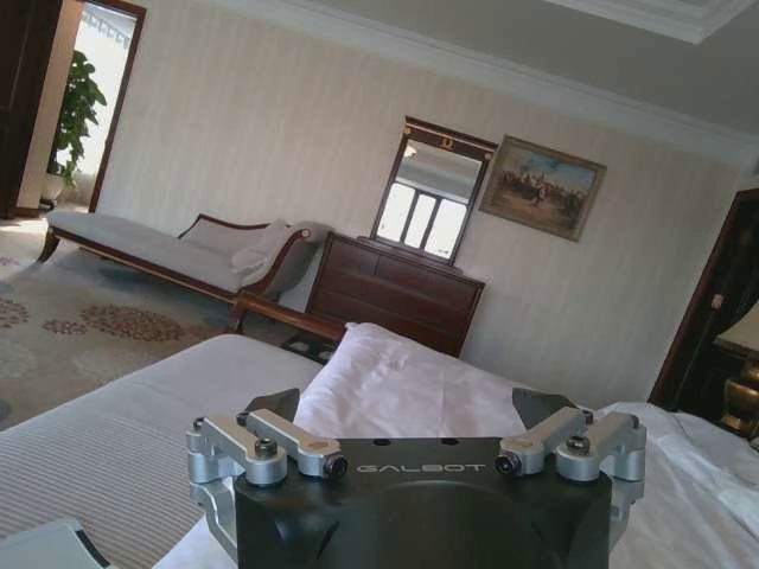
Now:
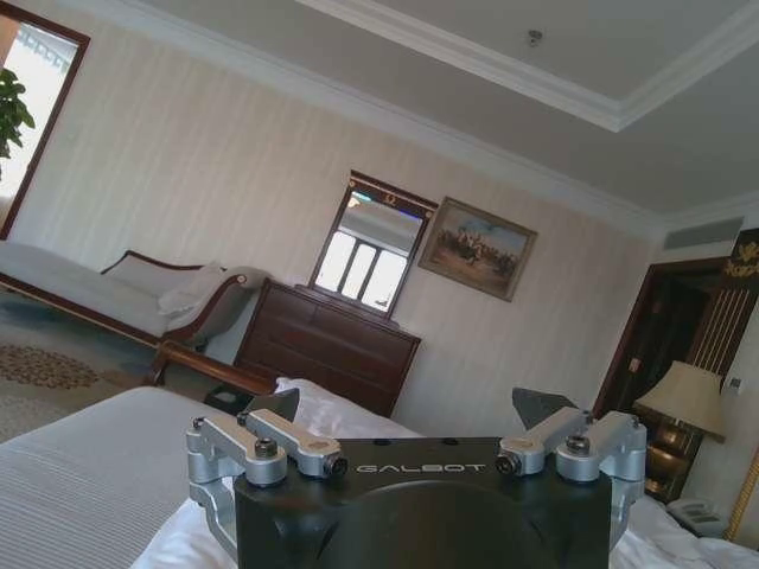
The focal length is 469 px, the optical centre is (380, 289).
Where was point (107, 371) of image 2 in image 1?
[192, 326]
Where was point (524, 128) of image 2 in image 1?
[589, 52]
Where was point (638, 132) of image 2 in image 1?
[724, 39]
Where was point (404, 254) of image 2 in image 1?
[465, 201]
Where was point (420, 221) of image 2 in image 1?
[479, 163]
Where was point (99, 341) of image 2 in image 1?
[182, 300]
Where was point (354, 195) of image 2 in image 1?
[410, 143]
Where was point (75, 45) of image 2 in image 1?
[133, 18]
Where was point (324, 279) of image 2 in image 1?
[385, 229]
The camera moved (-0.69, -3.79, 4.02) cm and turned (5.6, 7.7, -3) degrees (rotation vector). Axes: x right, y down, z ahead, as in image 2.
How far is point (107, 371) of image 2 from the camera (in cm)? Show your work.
In image 1: (192, 326)
Lens distortion: small
With the camera's turn undone = (192, 326) rotated by (-5.6, -7.7, 3) degrees = (108, 364)
Shift in y = 364 − 371 = -7 px, too small to triangulate
Depth by eye ≈ 279.5 cm
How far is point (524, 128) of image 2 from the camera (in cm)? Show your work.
In image 1: (589, 52)
Lens distortion: small
With the camera's turn undone = (589, 52) rotated by (-5.6, -7.7, 3) degrees = (520, 125)
Shift in x = 520 − 524 = -4 px, too small to triangulate
Depth by eye ≈ 319.6 cm
